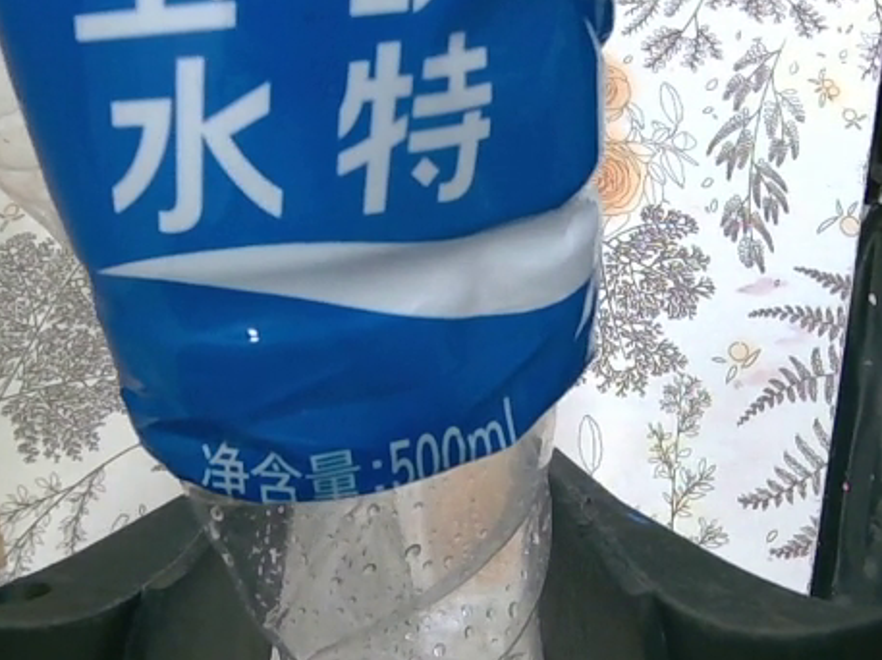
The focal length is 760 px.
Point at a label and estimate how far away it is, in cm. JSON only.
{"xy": [309, 105], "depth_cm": 5.6}
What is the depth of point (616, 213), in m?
0.301
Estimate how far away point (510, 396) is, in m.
0.072
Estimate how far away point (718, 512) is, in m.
0.267
